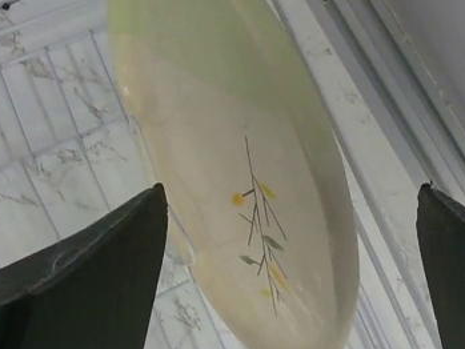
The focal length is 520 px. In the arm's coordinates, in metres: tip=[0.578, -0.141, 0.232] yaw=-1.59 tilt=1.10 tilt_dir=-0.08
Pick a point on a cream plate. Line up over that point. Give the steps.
Cream plate: pixel (221, 97)
Going straight down, the gripper lands at: (277, 212)
Offset right in the picture: about -0.022 m
Offset up in the picture: about 0.044 m
Picture right, in the arm's axes = (cos(yaw), sin(yaw)) = (cos(-1.59), sin(-1.59)) = (-0.019, -1.000)
Picture up, in the arm's axes = (-sin(yaw), cos(yaw)) = (1.000, -0.019)
Move = offset right * picture right + offset up * picture up = -0.022 * (-0.019, -1.000) + 0.044 * (1.000, -0.019) = (0.044, 0.021) m
Target = tip + move = (0.578, -0.141) + (0.044, 0.021) = (0.622, -0.120) m
Distance to move = sqrt(0.044^2 + 0.021^2) = 0.049 m
Lined up before the move (within 0.02 m)? 0.049 >= 0.02, so no
